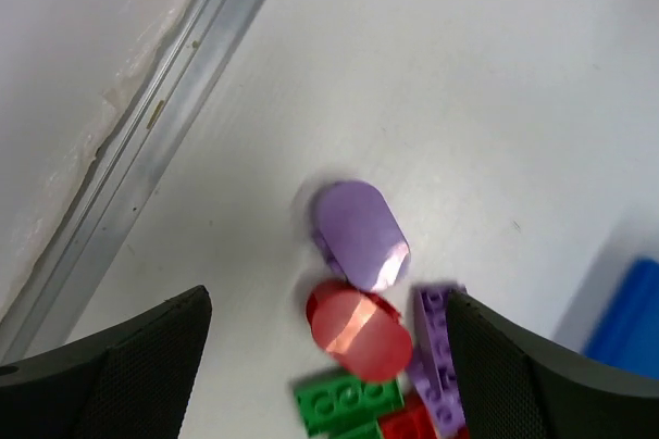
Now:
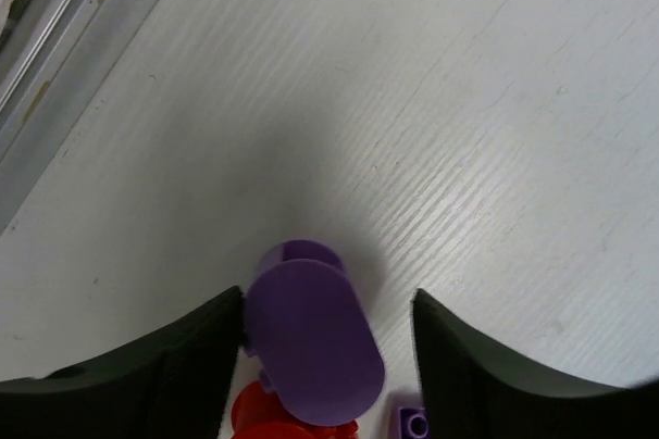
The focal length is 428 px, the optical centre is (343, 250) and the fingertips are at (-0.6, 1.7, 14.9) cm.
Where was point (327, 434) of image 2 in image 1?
[376, 300]
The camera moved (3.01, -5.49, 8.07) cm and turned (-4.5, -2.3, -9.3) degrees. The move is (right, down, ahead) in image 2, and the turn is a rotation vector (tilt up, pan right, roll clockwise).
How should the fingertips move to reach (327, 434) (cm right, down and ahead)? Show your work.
Match in image 1: (376, 300)
Lens distortion: small
Without the rotation = (376, 300) rotated by (4.5, 2.3, 9.3) degrees = (387, 272)
Shift in y = 272 − 434 = -162 px
Pixels from centre = 272 − 250 = 22 px
Depth = (focal length × move down − pixels from centre × move ahead) / shift = (428 × (-5.49) − 22 × 8.07) / (-162) = (-2349.72 − 177.54) / (-162) = -2527.26 / (-162) = 15.6 cm
Right of the camera = (x − centre x) × depth / focal length = (327 − 343) × 15.6 / 428 = -0.6 cm
Down from the camera = (y − centre y) × depth / focal length = (434 − 250) × 15.6 / 428 = 6.7 cm
Offset = (right, down, depth) − fingertips = (-0.6, 6.7, 15.6) − (-0.6, 1.7, 14.9) = (0.0, 5.0, 0.7) cm
Between the fingers? no
